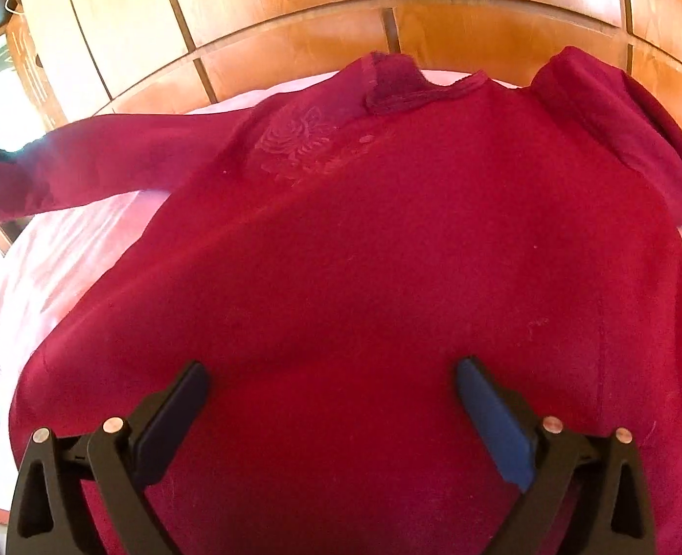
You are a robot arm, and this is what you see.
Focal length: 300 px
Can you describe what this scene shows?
A deep red long-sleeved top is spread out on a pale pink and white surface, with curved-looking wooden panels behind it. Two dark gripper fingers with bluish pads reach in from the bottom of the view.
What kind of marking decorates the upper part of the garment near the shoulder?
There is a raised, swirling floral-looking design in nearly the same red as the fabric.
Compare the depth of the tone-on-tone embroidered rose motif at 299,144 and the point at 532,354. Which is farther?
The tone-on-tone embroidered rose motif at 299,144 sits farther back.
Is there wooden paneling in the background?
Yes, brown wooden panels run along the top of the view.
